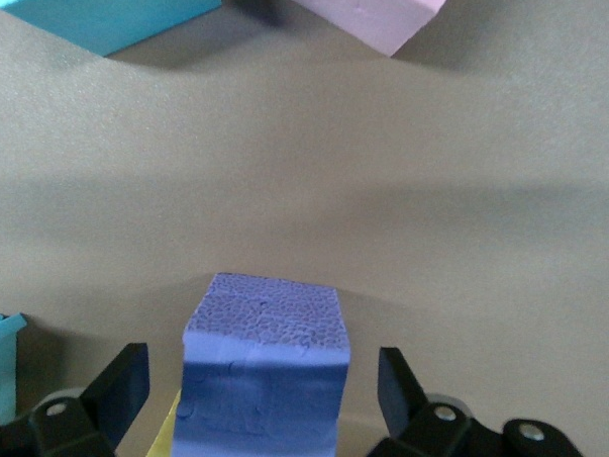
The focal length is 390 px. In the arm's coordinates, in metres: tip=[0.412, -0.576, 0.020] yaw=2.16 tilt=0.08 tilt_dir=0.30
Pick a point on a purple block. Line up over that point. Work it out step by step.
Purple block: pixel (267, 340)
Spot straight below the gripper: (264, 366)
Offset right in the image ≈ 0.004 m
Offset up in the image ≈ 0.026 m
Image right, in the arm's axes = (cos(yaw), sin(yaw)) = (cos(2.16), sin(2.16)) = (-0.556, 0.831)
Image up, in the arm's axes = (-sin(yaw), cos(yaw)) = (-0.831, -0.556)
Move = offset right * image right + offset up * image up = 0.004 * (-0.556, 0.831) + 0.026 * (-0.831, -0.556) = (-0.024, -0.011) m
New position = tip + move = (0.412, -0.576) + (-0.024, -0.011) = (0.388, -0.587) m
Length of the move = sqrt((-0.024)^2 + (-0.011)^2) = 0.026 m
Lined up before moving (within 0.02 m)? 0.026 >= 0.02, so no
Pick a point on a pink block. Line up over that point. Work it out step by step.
Pink block: pixel (381, 7)
Spot straight below the gripper: (264, 366)
Offset right in the image ≈ 0.045 m
Offset up in the image ≈ 0.135 m
Image right, in the arm's axes = (cos(yaw), sin(yaw)) = (cos(2.16), sin(2.16)) = (-0.556, 0.831)
Image up, in the arm's axes = (-sin(yaw), cos(yaw)) = (-0.831, -0.556)
Move = offset right * image right + offset up * image up = 0.045 * (-0.556, 0.831) + 0.135 * (-0.831, -0.556) = (-0.137, -0.038) m
New position = tip + move = (0.412, -0.576) + (-0.137, -0.038) = (0.275, -0.614) m
Length of the move = sqrt((-0.137)^2 + (-0.038)^2) = 0.142 m
Lined up before moving (within 0.02 m)? 0.142 >= 0.02, so no
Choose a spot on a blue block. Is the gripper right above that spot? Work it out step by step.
Blue block: pixel (105, 11)
Spot straight below the gripper: (264, 366)
Offset right in the image ≈ -0.051 m
Offset up in the image ≈ 0.138 m
Image right, in the arm's axes = (cos(yaw), sin(yaw)) = (cos(2.16), sin(2.16)) = (-0.556, 0.831)
Image up, in the arm's axes = (-sin(yaw), cos(yaw)) = (-0.831, -0.556)
Move = offset right * image right + offset up * image up = -0.051 * (-0.556, 0.831) + 0.138 * (-0.831, -0.556) = (-0.086, -0.119) m
New position = tip + move = (0.412, -0.576) + (-0.086, -0.119) = (0.326, -0.695) m
Length of the move = sqrt((-0.086)^2 + (-0.119)^2) = 0.147 m
Lined up (within 0.02 m)? 0.147 >= 0.02, so no
